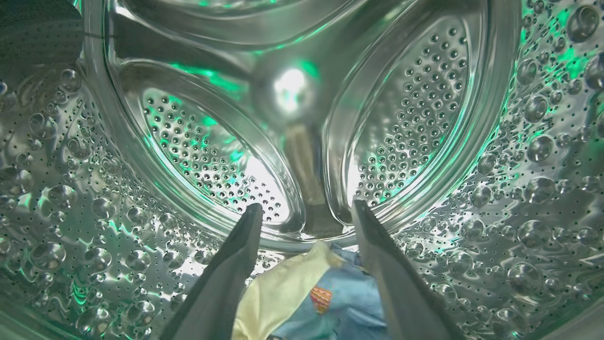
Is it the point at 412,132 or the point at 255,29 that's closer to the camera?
the point at 255,29

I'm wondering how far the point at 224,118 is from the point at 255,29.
about 12.4 centimetres

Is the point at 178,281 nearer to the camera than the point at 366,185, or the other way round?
the point at 178,281

